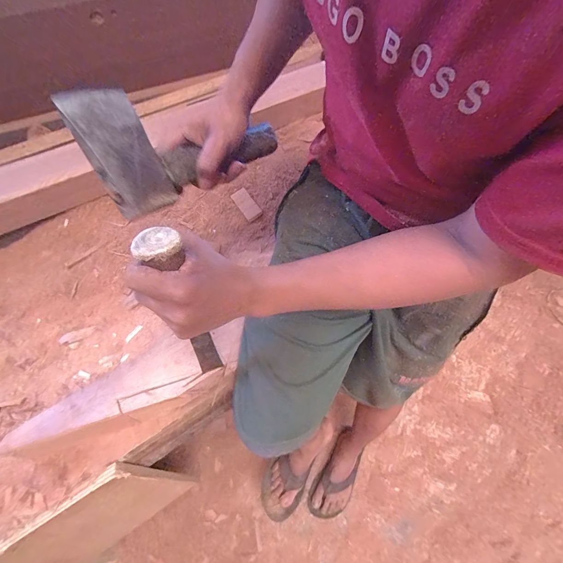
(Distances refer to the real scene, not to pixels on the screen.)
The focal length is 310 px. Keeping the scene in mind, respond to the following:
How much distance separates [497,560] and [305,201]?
3.795 ft

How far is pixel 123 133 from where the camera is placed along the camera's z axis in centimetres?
29.7

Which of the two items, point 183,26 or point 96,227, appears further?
point 183,26

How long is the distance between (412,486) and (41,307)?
115.3cm

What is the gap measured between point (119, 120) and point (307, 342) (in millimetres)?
311

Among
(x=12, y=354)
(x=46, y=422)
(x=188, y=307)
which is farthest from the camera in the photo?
(x=12, y=354)

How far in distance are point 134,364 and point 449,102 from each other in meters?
0.474

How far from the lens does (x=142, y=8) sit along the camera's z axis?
117.1cm

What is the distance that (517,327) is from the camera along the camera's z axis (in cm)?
131.9

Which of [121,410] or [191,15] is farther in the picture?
[191,15]

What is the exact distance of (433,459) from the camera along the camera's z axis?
40.74 inches

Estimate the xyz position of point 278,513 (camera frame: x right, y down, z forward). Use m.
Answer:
(-0.009, 0.570, 0.757)

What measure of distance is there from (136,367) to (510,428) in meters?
1.285

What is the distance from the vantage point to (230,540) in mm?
923

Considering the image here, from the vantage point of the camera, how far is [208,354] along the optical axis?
40.5cm

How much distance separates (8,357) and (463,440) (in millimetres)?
1311

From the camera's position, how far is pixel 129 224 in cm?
65.6

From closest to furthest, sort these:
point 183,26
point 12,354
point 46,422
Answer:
point 46,422, point 12,354, point 183,26

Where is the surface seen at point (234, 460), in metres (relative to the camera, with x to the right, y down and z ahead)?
(-0.158, 0.603, 1.039)

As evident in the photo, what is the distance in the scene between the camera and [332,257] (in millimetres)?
309

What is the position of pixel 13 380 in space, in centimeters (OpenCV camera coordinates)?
(-47.0, 17.3, 53.9)

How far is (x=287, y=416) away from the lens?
0.365 metres
